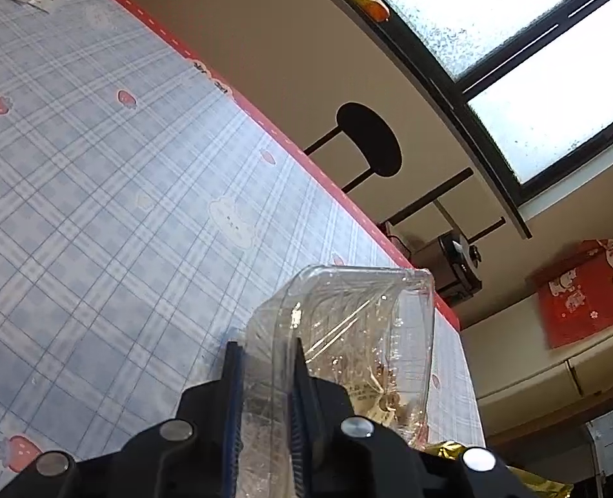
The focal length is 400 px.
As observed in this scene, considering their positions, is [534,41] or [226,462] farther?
[534,41]

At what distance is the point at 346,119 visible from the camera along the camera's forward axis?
112.3 cm

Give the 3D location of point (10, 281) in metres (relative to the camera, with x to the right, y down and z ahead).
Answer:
(-0.203, 0.022, 0.218)

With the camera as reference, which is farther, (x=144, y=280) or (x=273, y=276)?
(x=273, y=276)

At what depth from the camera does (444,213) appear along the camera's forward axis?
1.696m

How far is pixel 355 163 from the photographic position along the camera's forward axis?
1.567 m

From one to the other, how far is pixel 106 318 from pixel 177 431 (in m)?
0.231

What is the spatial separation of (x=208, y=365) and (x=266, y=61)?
47.42 inches

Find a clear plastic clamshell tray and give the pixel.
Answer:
[351,352]

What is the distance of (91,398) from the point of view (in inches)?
8.92

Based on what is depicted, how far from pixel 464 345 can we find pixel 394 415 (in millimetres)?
2052

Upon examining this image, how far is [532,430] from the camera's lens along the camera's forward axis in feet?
5.937

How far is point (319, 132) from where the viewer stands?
4.779ft

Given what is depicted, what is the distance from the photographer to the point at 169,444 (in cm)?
6.8

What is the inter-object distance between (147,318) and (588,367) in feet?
6.233

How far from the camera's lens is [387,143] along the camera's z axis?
3.651ft

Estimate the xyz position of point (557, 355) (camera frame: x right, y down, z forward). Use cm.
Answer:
(117.0, 47.4, 152.1)

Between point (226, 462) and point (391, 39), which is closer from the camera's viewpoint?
point (226, 462)
